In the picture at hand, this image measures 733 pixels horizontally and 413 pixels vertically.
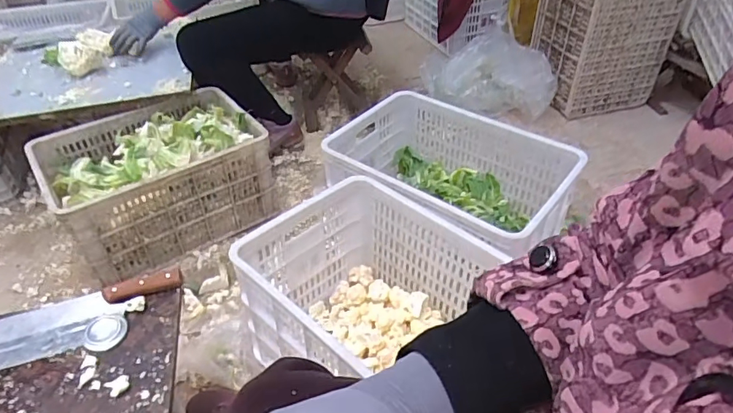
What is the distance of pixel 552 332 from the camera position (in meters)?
0.337

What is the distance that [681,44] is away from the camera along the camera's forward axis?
5.604 ft

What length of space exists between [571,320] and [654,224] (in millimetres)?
96

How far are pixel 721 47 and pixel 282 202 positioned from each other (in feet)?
4.561

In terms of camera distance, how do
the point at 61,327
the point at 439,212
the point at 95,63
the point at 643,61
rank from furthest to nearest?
the point at 643,61, the point at 95,63, the point at 439,212, the point at 61,327

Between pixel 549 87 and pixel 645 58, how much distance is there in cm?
33.1

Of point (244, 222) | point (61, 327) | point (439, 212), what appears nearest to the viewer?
point (61, 327)

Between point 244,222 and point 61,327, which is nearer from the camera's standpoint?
point 61,327

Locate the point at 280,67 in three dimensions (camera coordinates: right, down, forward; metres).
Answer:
(-0.391, -0.630, 2.239)

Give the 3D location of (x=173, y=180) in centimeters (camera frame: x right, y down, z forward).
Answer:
(-47.1, -6.4, 120.6)

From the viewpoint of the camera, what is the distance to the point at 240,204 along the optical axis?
138.0 centimetres

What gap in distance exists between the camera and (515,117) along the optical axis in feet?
6.014

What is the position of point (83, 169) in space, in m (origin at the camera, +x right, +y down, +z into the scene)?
(-0.756, -0.099, 1.322)

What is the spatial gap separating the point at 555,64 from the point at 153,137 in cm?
136.3

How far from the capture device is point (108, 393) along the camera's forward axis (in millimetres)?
694

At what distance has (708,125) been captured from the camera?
9.52 inches

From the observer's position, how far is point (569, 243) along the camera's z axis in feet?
1.222

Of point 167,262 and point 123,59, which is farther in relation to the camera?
point 123,59

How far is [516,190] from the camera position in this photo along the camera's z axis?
129.1cm

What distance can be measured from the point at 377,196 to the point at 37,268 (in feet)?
3.193

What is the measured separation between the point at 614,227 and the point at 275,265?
2.528ft

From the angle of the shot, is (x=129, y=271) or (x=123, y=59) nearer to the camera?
(x=129, y=271)

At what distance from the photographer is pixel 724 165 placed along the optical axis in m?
0.234
